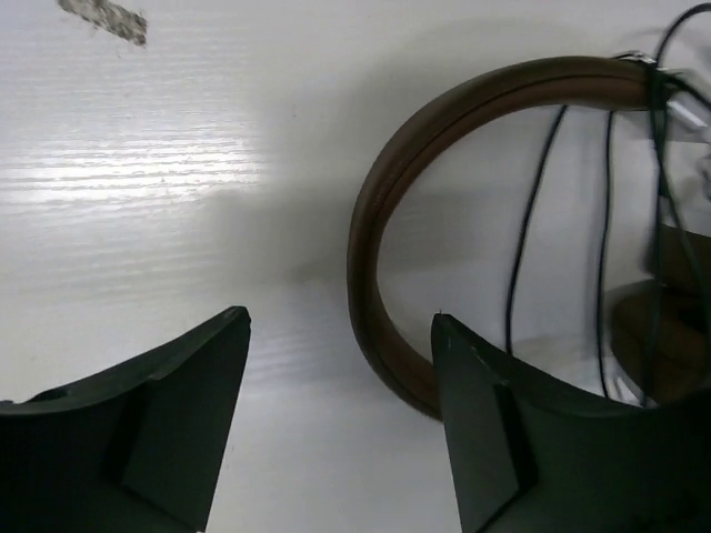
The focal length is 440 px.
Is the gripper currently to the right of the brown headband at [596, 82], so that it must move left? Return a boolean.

false

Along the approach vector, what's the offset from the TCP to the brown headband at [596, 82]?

0.054 m

